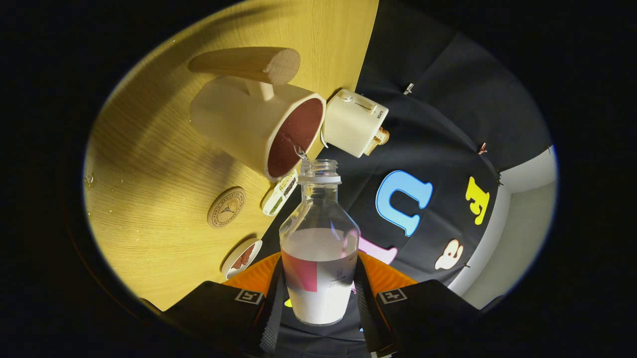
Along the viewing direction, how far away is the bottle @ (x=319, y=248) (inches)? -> Roughly 3.7 inches.
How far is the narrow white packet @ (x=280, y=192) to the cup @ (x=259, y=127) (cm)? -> Around 34.1 centimeters, point to point.
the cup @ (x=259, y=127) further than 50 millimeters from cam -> Yes
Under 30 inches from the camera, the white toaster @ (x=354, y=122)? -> Yes
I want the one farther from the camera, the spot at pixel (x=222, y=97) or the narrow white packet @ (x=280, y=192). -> It's the narrow white packet @ (x=280, y=192).
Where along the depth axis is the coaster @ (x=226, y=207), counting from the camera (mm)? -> The coaster @ (x=226, y=207) sits about 225 millimeters away.
